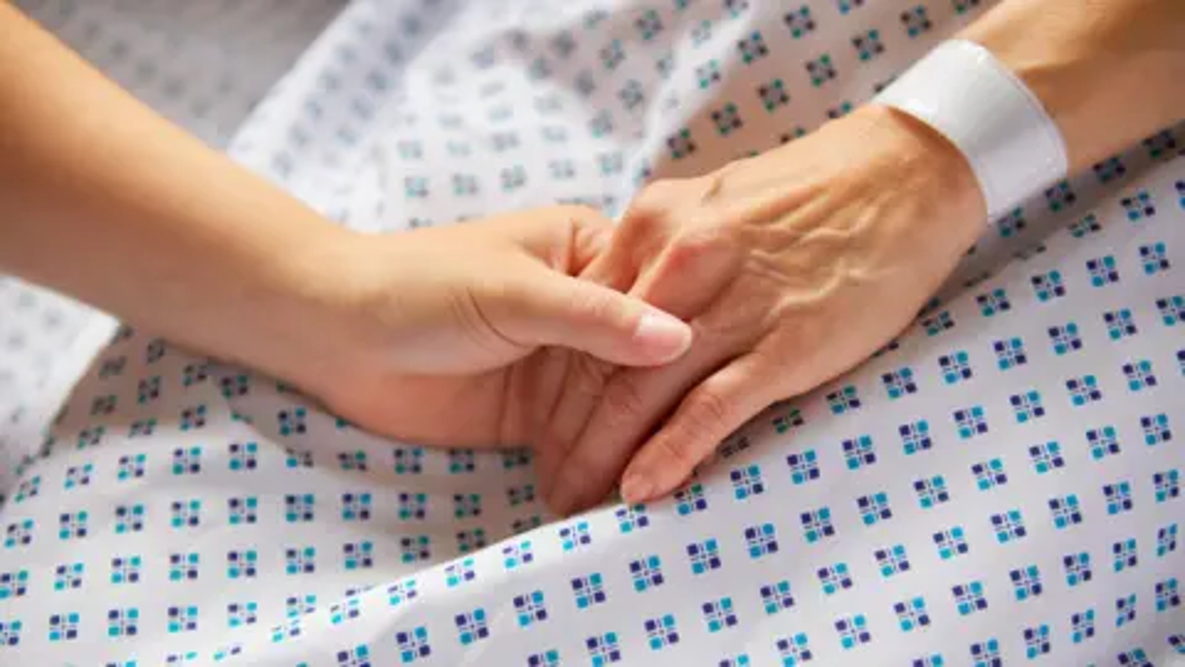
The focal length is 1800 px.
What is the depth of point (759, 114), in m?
0.662
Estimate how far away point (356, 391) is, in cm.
63.5
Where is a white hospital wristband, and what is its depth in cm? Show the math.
Position in the image: (983, 122)
Opposite edges: (919, 60), (1050, 184)
Apparent span = √((1050 − 919)² + (184 − 60)²) = 180 px
Physical span ≈ 6.0 cm
Distance from the camera = focal length × physical span ÷ apparent span = 1800 × 6.0 ÷ 180 = 60.0 cm
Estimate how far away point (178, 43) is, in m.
0.791
